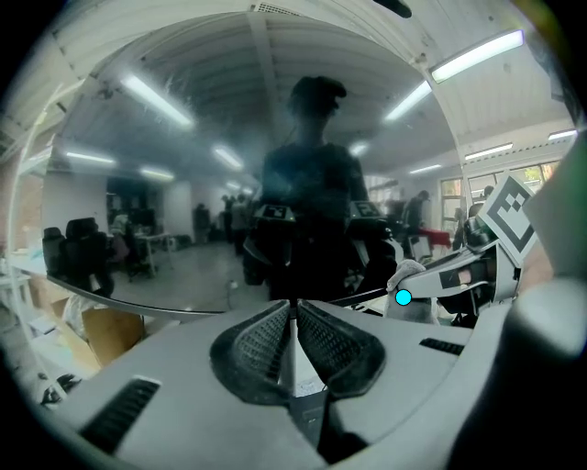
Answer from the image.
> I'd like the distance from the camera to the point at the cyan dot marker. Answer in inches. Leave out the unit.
5.3
